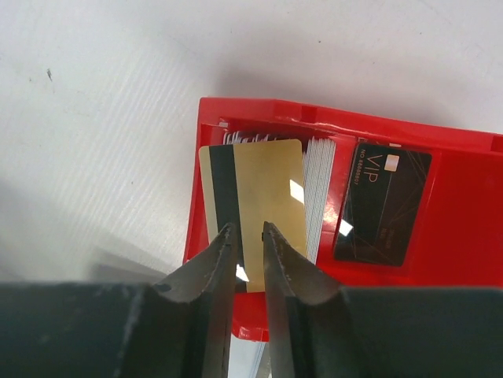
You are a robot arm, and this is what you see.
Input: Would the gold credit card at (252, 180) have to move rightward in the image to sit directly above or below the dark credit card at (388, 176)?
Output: yes
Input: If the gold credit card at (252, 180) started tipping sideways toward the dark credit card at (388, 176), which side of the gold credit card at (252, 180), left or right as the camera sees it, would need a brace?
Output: right
